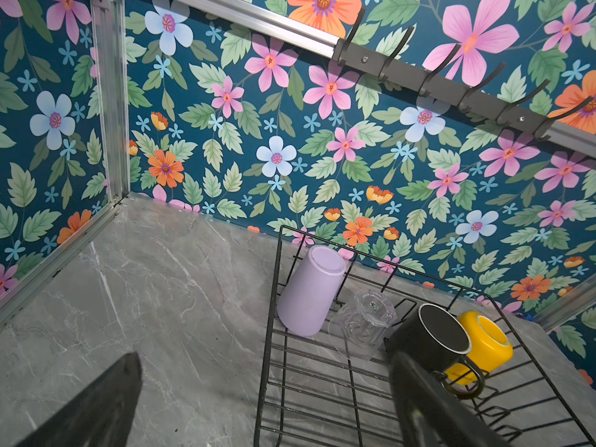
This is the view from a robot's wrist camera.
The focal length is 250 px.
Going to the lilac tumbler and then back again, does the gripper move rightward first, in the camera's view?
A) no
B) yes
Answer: B) yes
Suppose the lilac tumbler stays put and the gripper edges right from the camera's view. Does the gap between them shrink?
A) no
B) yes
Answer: B) yes
